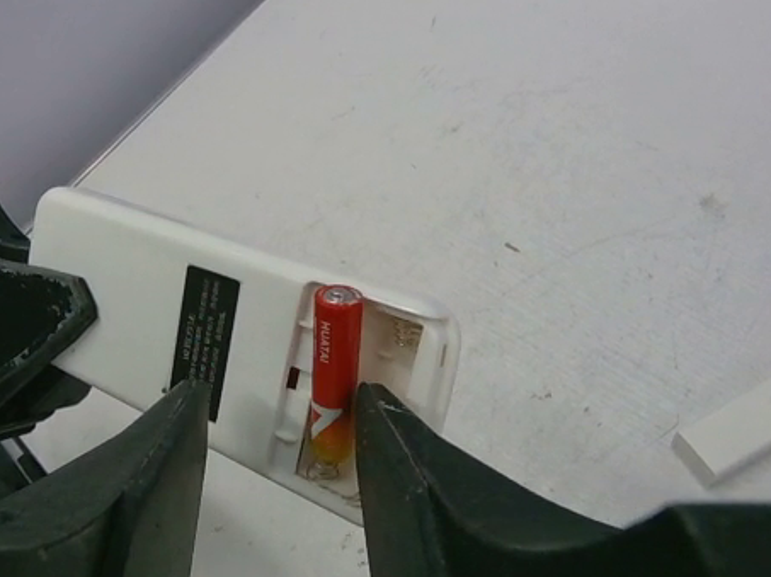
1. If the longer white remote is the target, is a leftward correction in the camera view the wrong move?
yes
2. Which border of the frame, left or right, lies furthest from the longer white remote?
left
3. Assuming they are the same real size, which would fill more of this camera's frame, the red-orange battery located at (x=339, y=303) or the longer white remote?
the red-orange battery
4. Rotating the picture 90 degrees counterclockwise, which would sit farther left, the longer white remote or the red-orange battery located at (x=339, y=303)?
the red-orange battery
